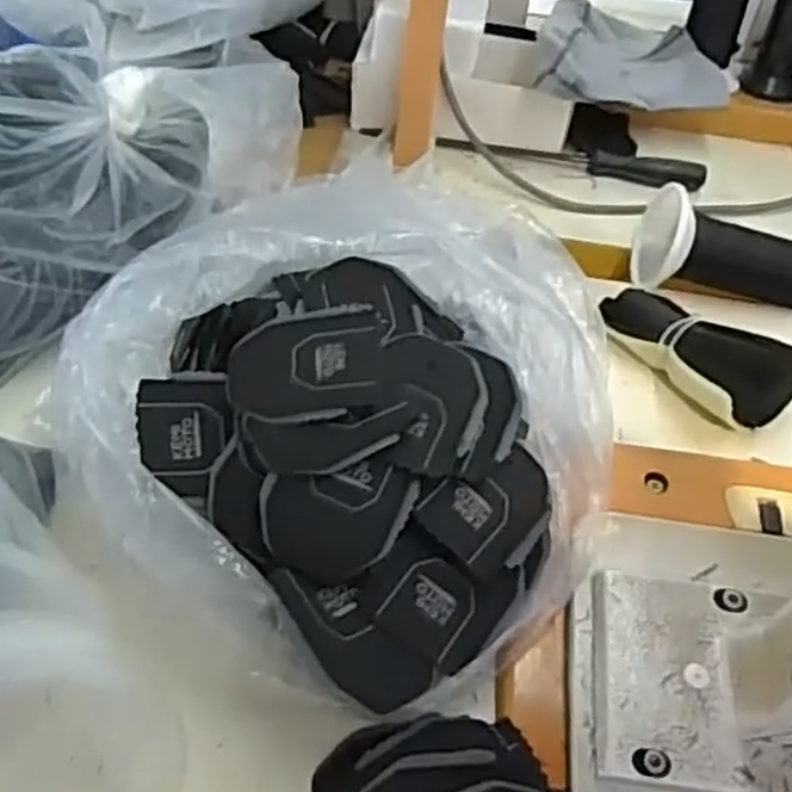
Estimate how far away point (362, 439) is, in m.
0.41
